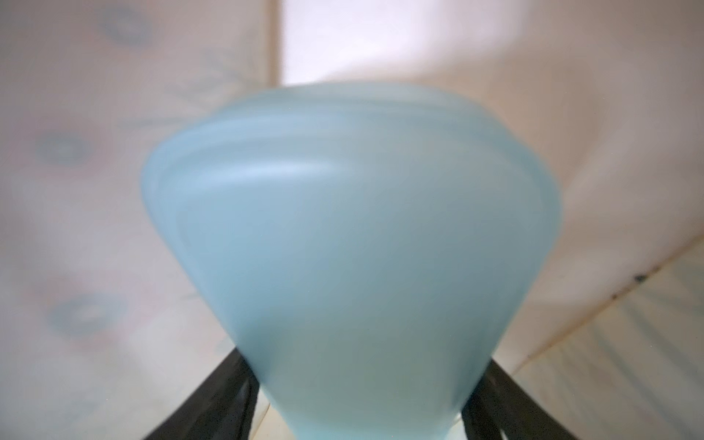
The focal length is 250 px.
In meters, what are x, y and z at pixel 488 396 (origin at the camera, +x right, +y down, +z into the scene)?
(0.043, 0.054, 0.079)

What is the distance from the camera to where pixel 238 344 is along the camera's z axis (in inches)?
3.51

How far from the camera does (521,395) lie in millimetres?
69

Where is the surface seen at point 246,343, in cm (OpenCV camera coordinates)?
(-3.7, 4.1, 8.6)

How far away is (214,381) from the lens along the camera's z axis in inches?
2.96

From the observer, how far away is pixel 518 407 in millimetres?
66

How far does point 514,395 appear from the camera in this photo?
0.229 ft

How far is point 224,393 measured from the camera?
3.03 inches

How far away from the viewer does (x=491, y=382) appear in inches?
3.05

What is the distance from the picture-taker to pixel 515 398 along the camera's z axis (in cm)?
6.9

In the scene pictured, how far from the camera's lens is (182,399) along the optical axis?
234 mm
